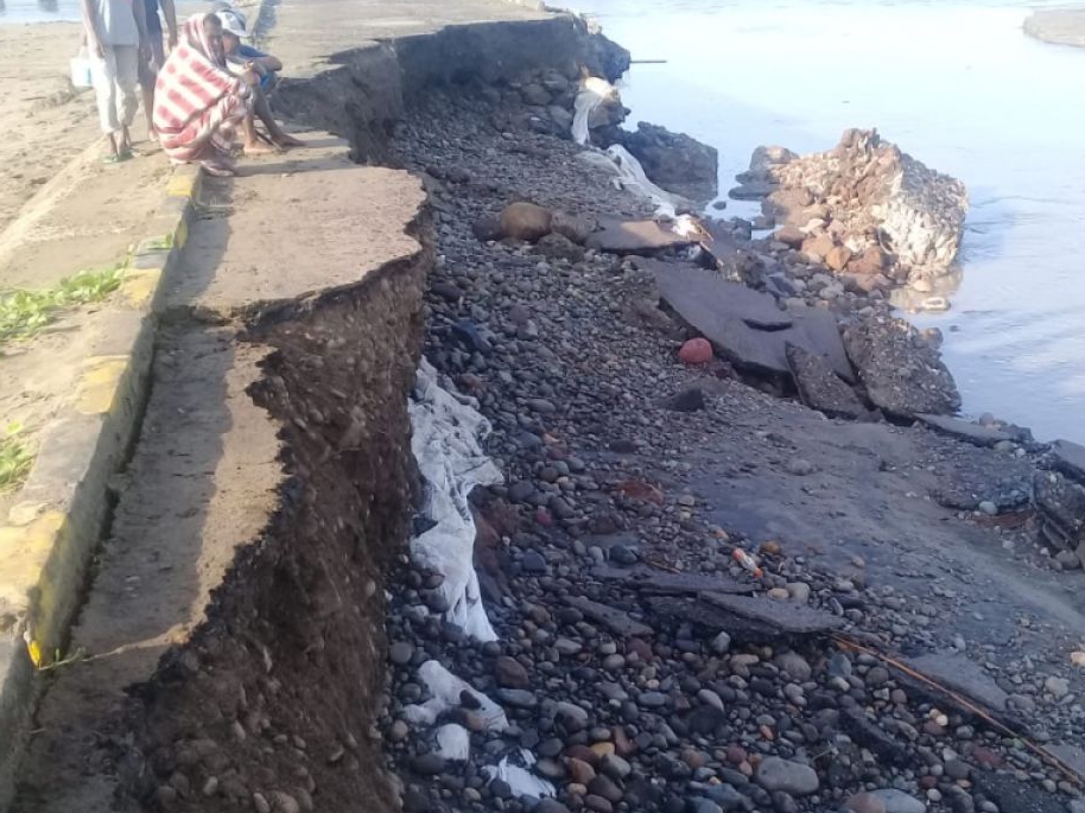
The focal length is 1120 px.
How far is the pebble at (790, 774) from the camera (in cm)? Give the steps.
Opposite edges: (755, 769), (819, 785)
Real size: about 22.0 cm
Size in pixels = sqrt((819 - 755)^2 + (785 - 769)^2) = 66 px
Depth = focal length * real size / size in pixels = 1120 * 22.0 / 66 = 373.3 cm
